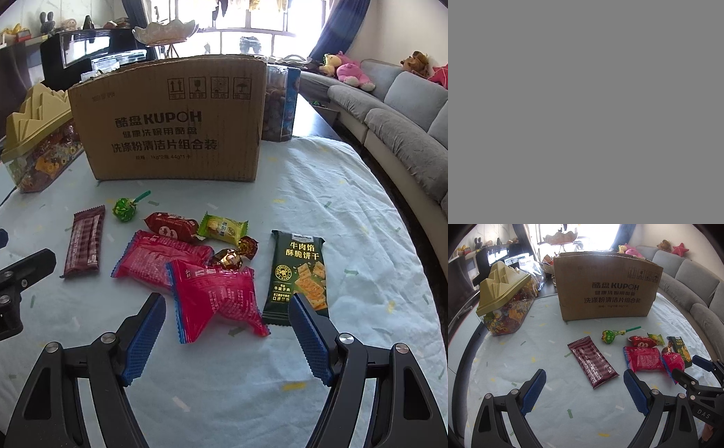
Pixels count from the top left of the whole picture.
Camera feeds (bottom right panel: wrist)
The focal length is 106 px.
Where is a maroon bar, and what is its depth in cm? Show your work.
Pixel: (592, 361)
Endpoints: (581, 367), (602, 354)
Apparent size = sqrt((602 - 581)^2 + (367 - 354)^2) = 25 px
Actual size: about 4.1 cm
Depth = focal length * actual size / apparent size = 106 * 4.1 / 25 = 17.4 cm
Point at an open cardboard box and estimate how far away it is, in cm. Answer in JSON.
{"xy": [606, 288], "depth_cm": 18.6}
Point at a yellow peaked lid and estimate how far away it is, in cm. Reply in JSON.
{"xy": [503, 298], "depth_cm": 16.3}
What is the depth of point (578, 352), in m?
0.18
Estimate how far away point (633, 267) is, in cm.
14.8
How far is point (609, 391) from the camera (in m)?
0.14
